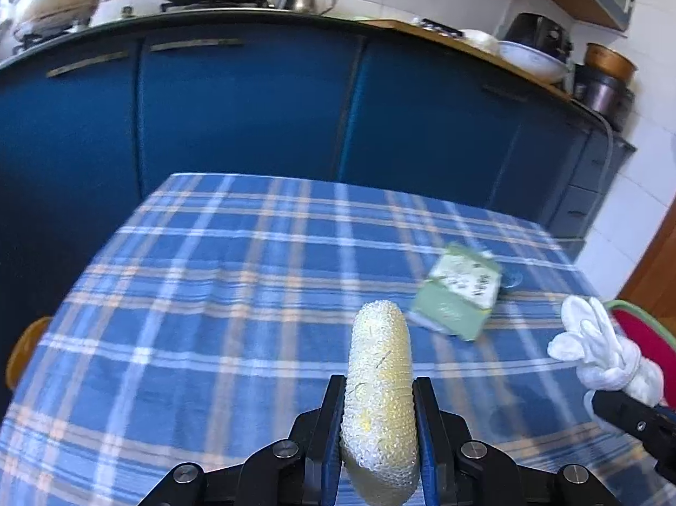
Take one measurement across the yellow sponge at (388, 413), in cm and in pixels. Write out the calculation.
Physical size ≈ 2.1 cm
Edge pixels: (343, 416), (415, 412)
Size in the image = √((415 - 343)² + (416 - 412)²) = 72 px
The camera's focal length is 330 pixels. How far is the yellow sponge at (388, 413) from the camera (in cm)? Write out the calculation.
Depth = focal length × physical size / size in the image = 330 × 2.1 / 72 = 9.6 cm
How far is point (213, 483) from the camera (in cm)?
6.4
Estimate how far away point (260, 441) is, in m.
0.161
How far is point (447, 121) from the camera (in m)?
0.646
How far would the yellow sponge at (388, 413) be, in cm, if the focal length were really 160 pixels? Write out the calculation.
Depth = focal length × physical size / size in the image = 160 × 2.1 / 72 = 4.7 cm
